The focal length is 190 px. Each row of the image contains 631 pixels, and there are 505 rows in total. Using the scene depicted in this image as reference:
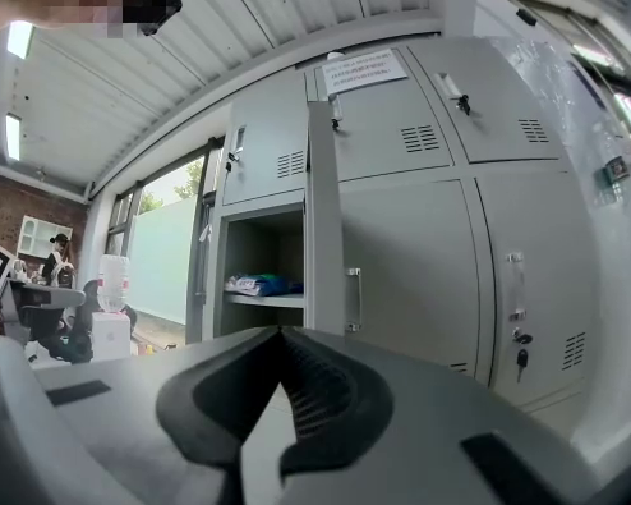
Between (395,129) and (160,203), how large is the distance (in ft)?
8.042

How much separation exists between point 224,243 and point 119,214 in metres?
3.463

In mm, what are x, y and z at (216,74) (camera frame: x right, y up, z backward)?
(-806, 1521, -1102)

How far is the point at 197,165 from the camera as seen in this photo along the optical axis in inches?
64.14

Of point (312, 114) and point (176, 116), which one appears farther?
point (176, 116)

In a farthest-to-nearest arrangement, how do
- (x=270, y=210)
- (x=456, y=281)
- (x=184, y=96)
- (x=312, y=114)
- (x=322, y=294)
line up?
(x=184, y=96), (x=270, y=210), (x=456, y=281), (x=312, y=114), (x=322, y=294)

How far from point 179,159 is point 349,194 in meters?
2.328

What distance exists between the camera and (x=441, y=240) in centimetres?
31.2

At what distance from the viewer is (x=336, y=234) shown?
0.133 meters

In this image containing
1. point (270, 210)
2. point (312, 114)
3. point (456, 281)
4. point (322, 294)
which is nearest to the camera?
point (322, 294)

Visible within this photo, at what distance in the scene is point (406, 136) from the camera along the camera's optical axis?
346mm

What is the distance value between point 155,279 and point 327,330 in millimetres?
2226

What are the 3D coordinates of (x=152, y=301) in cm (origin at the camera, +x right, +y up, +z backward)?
(-166.3, -56.4, -158.2)

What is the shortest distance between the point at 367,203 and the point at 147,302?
2.362m

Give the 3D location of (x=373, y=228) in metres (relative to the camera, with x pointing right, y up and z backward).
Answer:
(0.107, 0.043, -0.350)

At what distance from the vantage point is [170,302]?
1488mm

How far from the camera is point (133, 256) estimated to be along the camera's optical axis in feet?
5.960

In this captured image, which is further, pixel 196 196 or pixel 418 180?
pixel 196 196

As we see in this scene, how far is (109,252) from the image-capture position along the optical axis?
212.0 centimetres

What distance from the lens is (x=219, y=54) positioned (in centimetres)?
93.1

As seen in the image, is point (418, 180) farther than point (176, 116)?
No

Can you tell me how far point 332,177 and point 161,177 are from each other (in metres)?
2.727

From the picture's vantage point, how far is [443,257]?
308 mm
